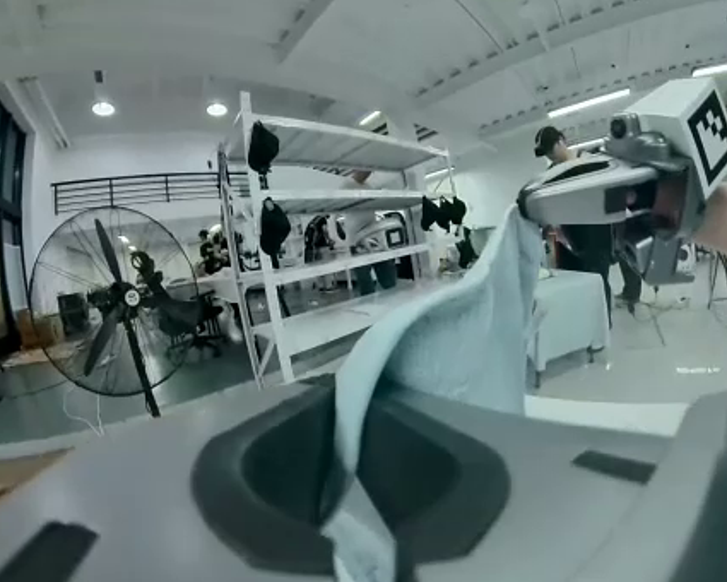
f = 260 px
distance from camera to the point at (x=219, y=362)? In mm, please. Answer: The camera is 2090 millimetres from the point at (x=219, y=362).
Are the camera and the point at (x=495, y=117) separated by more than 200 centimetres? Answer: Yes.
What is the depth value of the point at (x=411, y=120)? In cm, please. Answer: It's 274.2 centimetres away.
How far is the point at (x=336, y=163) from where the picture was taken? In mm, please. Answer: That's 2096 millimetres.
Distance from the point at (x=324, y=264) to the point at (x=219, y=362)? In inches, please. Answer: It comes to 59.1 inches.
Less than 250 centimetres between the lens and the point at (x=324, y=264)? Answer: Yes.
